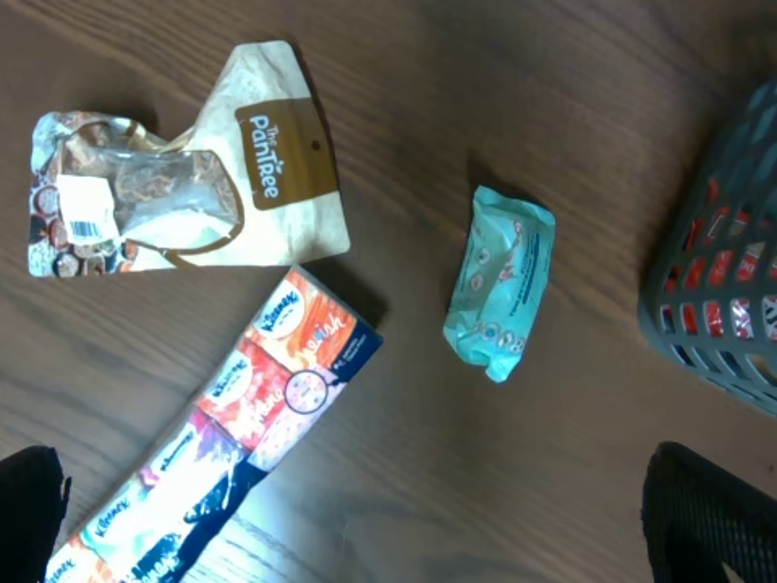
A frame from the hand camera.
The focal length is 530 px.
[request] Is the straight-line separation between the small mint-green packet and the gripper's fingertips more than 0.42 meters? (yes/no)
[reply] No
[request] To avoid a collision with the brown-and-white snack bag at (x=217, y=196), should the gripper sidestep left or right?
[reply] right
[request] Would the gripper's fingertips pass the brown-and-white snack bag at (x=217, y=196) on a forward move of 0.1 meters? (yes/no)
[reply] No
